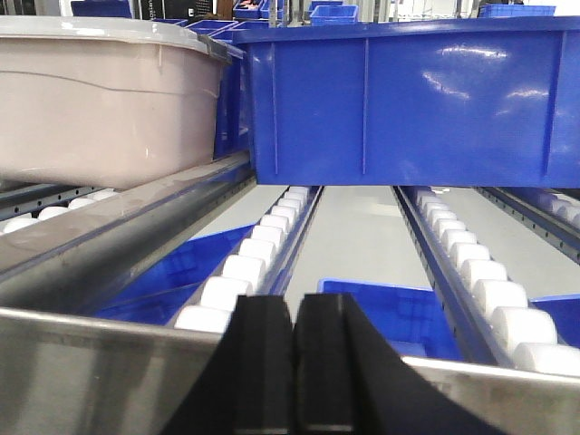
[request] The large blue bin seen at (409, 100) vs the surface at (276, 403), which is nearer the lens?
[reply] The surface at (276, 403).
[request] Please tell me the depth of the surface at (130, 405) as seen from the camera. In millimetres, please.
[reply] 140mm.
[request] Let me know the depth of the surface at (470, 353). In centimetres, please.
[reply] 22.8cm.
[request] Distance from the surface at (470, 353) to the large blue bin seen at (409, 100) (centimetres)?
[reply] 31.7cm.
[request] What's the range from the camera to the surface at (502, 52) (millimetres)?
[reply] 452mm.
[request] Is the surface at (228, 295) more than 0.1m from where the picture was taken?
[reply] Yep.
